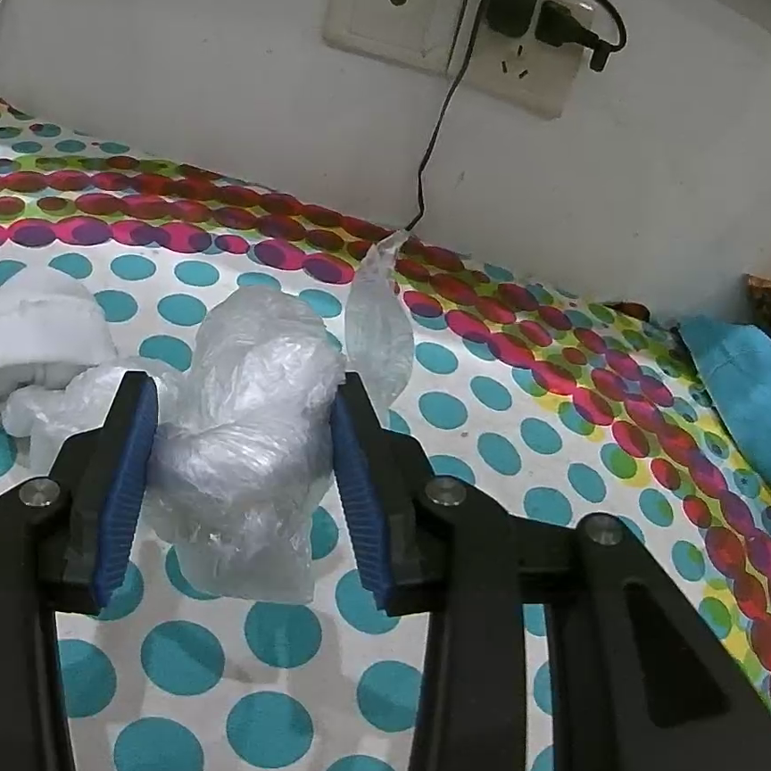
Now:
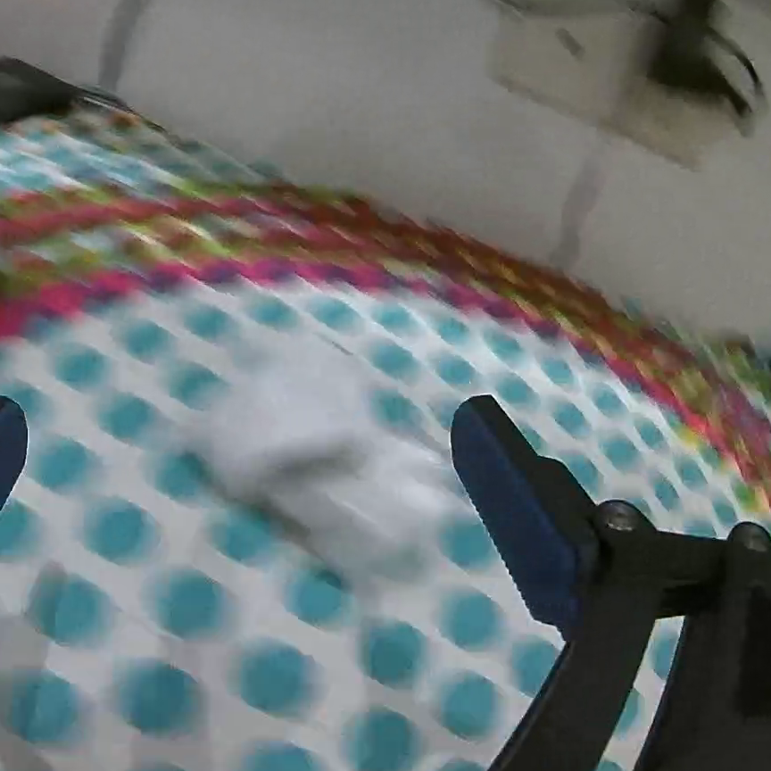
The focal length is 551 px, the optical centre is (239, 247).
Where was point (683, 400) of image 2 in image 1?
[546, 362]
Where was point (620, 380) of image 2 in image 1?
[462, 341]
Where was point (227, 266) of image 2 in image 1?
[40, 227]
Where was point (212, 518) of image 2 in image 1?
out of view
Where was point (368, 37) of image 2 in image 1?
[200, 11]
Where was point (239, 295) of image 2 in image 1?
[43, 251]
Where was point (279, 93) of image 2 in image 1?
[124, 73]
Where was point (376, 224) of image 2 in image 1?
[207, 191]
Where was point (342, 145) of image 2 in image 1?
[182, 119]
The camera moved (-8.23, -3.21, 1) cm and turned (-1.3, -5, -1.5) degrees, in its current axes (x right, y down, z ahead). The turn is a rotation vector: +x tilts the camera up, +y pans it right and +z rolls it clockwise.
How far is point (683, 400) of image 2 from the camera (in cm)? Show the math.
Match in image 1: (546, 362)
Lens distortion: too large to triangulate
Depth ≈ 25.5 cm
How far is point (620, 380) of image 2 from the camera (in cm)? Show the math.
Match in image 1: (462, 341)
Lens distortion: too large to triangulate
Depth ≈ 26.6 cm
